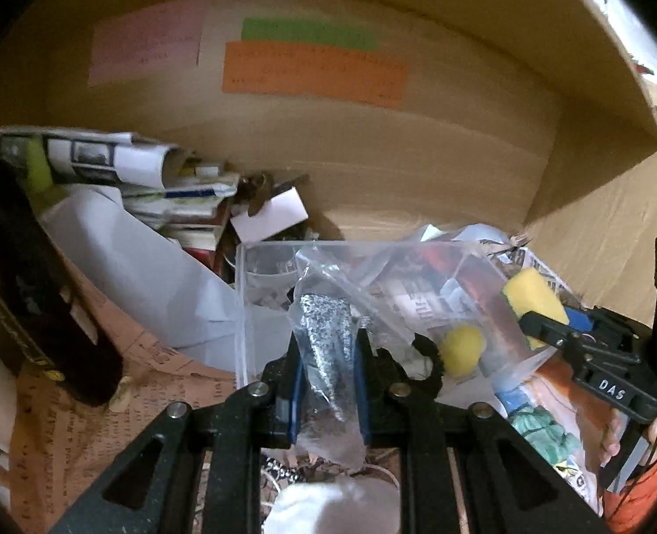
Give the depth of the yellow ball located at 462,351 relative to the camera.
about 20.3 centimeters
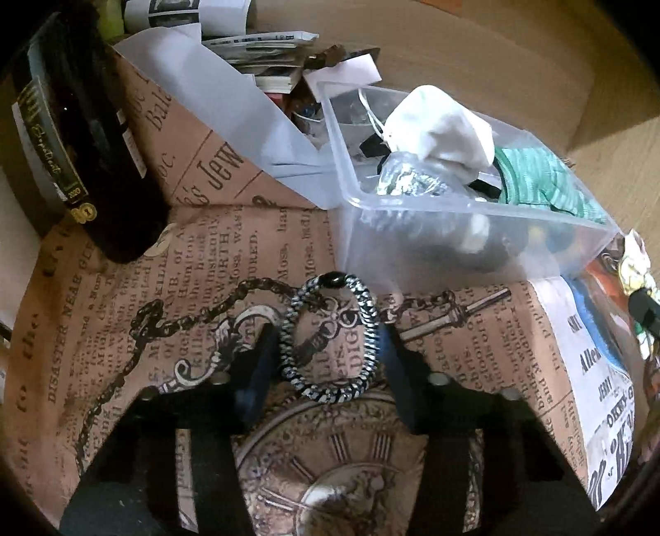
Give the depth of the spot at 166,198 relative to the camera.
about 17.3 centimeters
